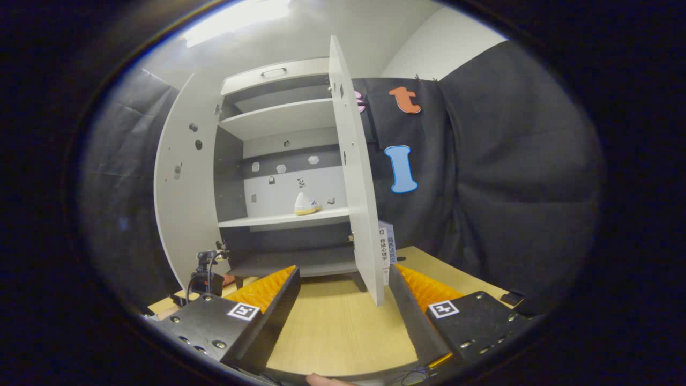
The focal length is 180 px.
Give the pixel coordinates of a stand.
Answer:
[206, 276]

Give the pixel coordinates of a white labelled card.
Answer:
[390,246]

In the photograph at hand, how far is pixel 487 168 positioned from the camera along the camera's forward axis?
0.707 metres

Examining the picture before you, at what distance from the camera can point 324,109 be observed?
0.597 meters

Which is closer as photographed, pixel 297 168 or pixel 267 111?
pixel 267 111

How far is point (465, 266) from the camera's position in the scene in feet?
2.902

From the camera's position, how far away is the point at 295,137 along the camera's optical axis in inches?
30.56

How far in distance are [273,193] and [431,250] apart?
1009 millimetres

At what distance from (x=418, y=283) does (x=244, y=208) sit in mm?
826

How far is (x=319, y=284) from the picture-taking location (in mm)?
592

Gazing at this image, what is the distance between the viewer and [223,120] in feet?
1.632

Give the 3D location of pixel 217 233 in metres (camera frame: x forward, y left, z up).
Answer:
(0.461, 0.434, -0.142)

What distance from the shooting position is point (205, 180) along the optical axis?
16.75 inches

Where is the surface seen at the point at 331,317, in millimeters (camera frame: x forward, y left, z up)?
(378, 36, -392)

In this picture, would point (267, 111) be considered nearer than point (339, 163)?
Yes

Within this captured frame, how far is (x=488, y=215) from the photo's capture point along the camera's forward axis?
0.732 metres

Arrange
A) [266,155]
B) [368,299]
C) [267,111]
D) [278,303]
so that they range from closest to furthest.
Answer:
[278,303] → [368,299] → [267,111] → [266,155]

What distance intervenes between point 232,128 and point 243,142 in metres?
0.173

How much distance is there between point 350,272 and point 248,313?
499 mm
